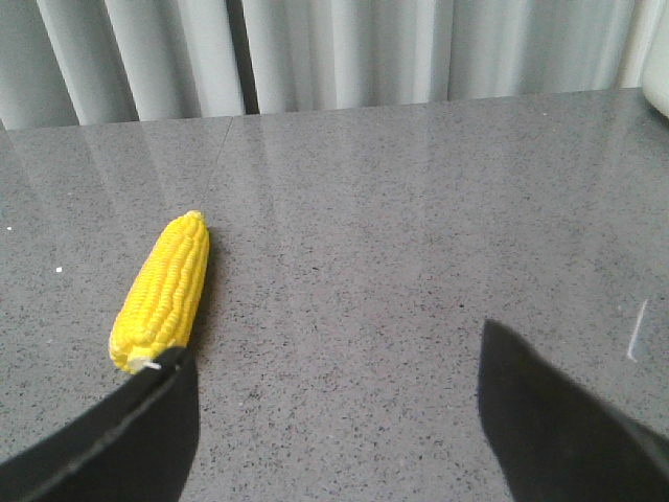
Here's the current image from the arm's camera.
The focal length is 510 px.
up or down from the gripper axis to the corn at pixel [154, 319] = down
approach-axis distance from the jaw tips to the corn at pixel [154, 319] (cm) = 20
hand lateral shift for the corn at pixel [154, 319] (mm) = left 120
